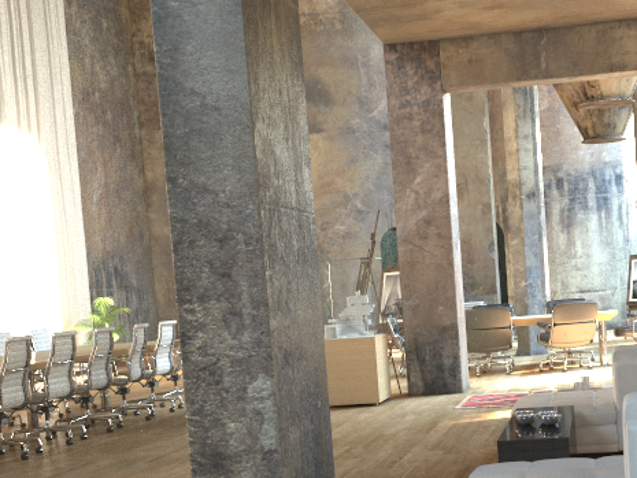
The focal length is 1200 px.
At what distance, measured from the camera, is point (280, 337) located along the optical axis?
5853 mm

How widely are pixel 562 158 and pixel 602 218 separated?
1567 mm

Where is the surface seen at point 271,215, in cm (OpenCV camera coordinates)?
(-22, -11, 591)

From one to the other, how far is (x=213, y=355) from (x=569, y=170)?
2132 cm

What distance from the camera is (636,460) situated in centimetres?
436

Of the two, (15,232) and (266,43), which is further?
(15,232)

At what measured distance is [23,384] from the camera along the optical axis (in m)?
10.5

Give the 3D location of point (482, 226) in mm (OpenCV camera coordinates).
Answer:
(2740, -205, 20063)

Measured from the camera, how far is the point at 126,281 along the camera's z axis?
1057 inches

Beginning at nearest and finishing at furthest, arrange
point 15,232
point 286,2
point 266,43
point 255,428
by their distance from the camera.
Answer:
point 255,428, point 266,43, point 286,2, point 15,232

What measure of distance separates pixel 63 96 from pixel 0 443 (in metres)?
14.8

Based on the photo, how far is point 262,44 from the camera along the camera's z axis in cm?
603

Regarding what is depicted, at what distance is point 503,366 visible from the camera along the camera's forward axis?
55.5ft

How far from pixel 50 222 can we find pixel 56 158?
4.51 ft

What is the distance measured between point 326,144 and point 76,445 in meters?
17.1

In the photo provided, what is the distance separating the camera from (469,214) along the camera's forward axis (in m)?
20.1

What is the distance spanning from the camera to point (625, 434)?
4526 millimetres

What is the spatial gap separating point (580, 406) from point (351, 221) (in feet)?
64.8

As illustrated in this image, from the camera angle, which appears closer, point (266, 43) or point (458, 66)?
point (266, 43)

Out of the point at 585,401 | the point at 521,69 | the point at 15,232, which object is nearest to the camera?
the point at 585,401

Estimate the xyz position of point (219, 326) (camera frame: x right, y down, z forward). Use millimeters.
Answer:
(-462, 418, 5743)

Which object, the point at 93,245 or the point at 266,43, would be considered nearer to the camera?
the point at 266,43

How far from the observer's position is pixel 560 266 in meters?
26.1
